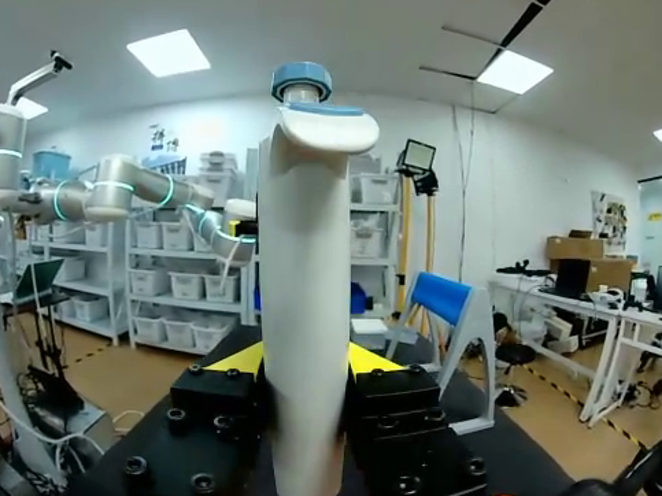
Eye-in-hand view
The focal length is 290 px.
From the camera's point of view, is the surface at (251, 111) or the surface at (263, 48) farther away?
The surface at (251, 111)
Figure out whether the surface at (388, 165) or the surface at (115, 182) is nearer the camera.
The surface at (115, 182)
What's the distance from my viewpoint to the surface at (432, 77)?
2.28 meters
What's the range from the camera to the surface at (507, 173)?
2.80 meters
